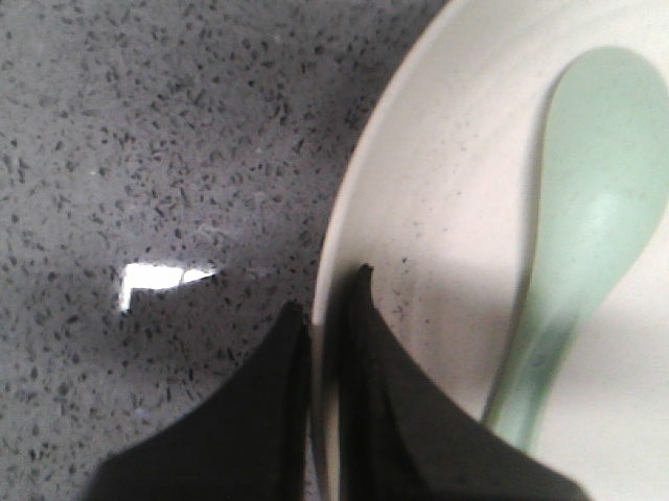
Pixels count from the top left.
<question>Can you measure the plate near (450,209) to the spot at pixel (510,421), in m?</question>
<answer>~0.071 m.</answer>
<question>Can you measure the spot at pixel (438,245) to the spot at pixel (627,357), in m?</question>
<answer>~0.071 m.</answer>
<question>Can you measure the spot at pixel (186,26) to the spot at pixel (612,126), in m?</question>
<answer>~0.129 m.</answer>
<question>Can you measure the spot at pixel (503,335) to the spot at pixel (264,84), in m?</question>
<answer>~0.108 m.</answer>
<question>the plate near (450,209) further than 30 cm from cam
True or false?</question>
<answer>False.</answer>
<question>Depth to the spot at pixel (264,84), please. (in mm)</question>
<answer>~150 mm.</answer>
